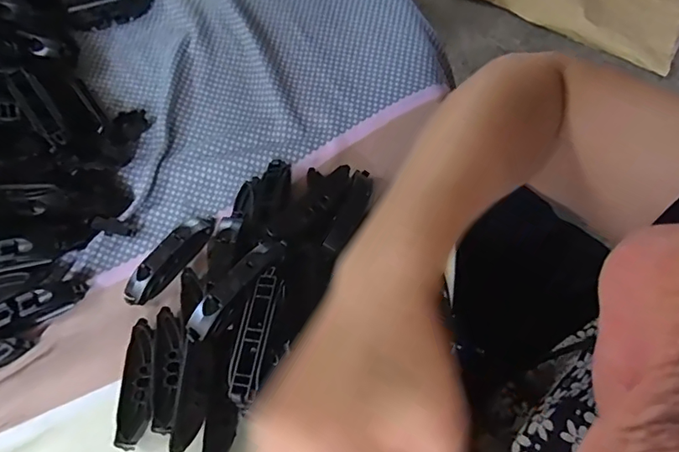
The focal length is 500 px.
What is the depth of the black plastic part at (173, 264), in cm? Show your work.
Opposite edges: (208, 217), (127, 303)
Real size ~ 8.6 cm
Apparent size = sqrt((208 - 127)**2 + (303 - 217)**2) = 118 px
Distance = focal length * real size / apparent size = 500 * 8.6 / 118 = 36.4 cm
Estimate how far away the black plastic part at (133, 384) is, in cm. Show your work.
Opposite edges: (146, 319), (129, 450)
Real size ~ 8.7 cm
Apparent size = sqrt((146 - 129)**2 + (450 - 319)**2) = 132 px
Distance = focal length * real size / apparent size = 500 * 8.7 / 132 = 33.0 cm
